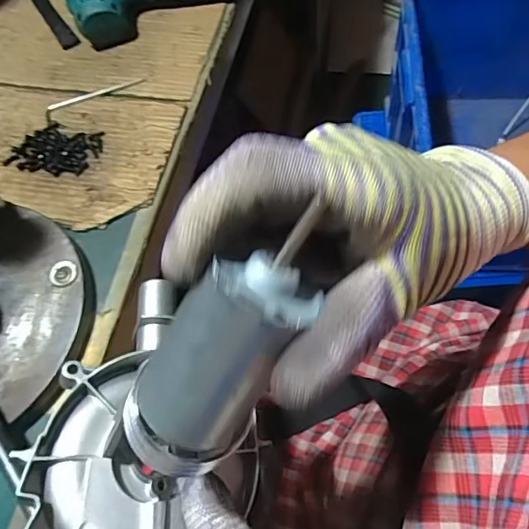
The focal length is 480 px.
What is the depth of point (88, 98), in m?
0.469
